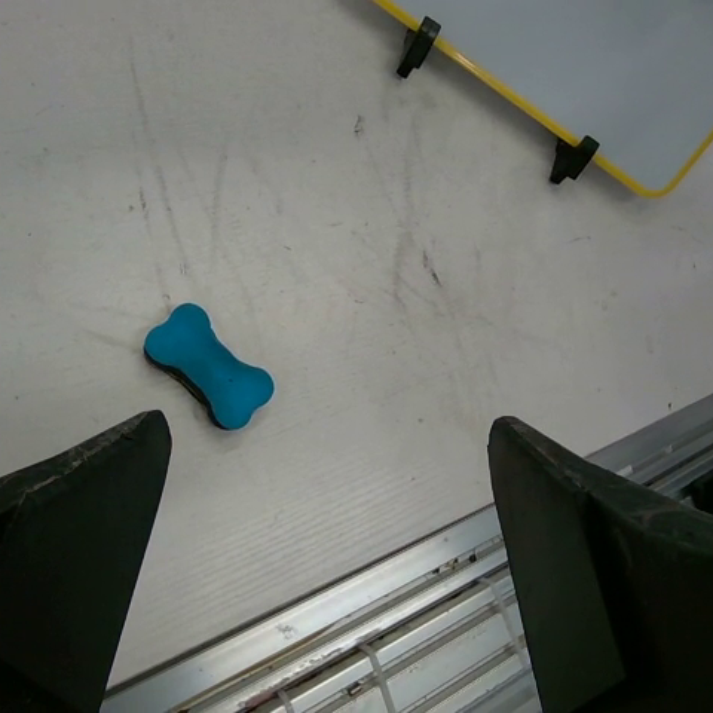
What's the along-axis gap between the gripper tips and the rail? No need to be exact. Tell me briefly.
41 mm in the pointing direction.

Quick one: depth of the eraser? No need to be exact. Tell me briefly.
That's 317 mm.

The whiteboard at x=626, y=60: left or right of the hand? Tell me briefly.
That's right.

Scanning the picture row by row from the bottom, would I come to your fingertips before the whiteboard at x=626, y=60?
Yes.

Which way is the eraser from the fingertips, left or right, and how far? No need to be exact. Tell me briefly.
About 71 mm left, I think.

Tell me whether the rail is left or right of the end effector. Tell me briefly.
It's right for the rail.

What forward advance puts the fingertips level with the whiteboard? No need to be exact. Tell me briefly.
360 mm forward.

